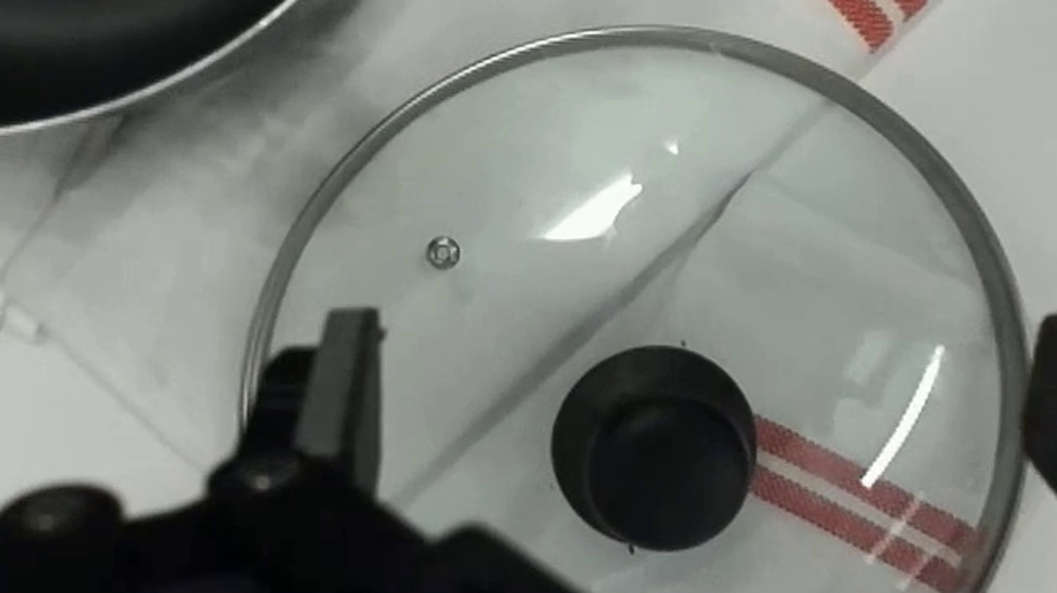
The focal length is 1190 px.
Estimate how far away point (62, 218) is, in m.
0.378
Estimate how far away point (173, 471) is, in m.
0.392
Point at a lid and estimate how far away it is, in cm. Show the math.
Position in the image: (665, 246)
Edges: (337, 168), (1016, 478)
Size in the image = √((1016 - 337)² + (478 - 168)²) = 746 px
True size ≈ 24.0 cm
Depth = focal length · true size / size in the image = 1190 · 24.0 / 746 = 38.3 cm
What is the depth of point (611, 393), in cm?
34.9
